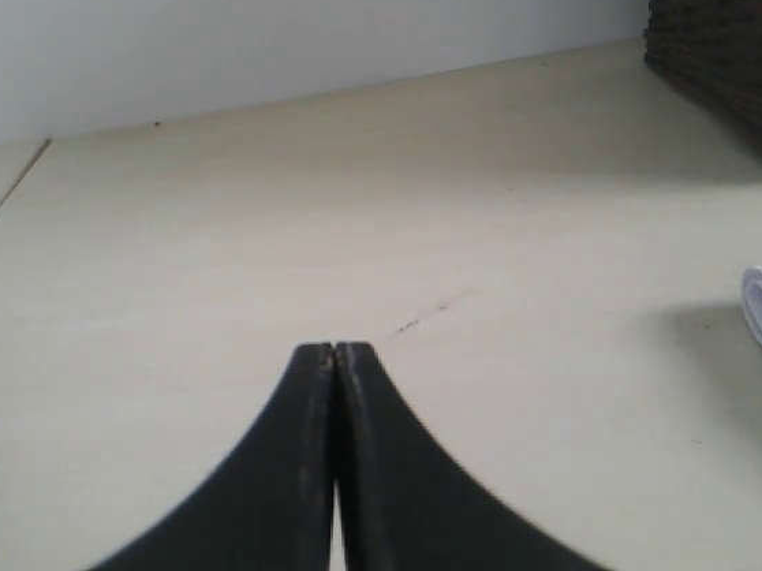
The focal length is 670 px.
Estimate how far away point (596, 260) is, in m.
0.391
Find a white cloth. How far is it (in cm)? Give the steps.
Pixel: (757, 276)
Endpoints: (754, 267), (754, 335)
Apparent size = 335 - 267 = 68 px
Physical size ≈ 3.3 cm
Depth = focal length × physical size / apparent size = 670 × 3.3 / 68 = 32.5 cm
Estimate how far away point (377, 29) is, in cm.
63.9
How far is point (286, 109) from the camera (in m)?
0.656
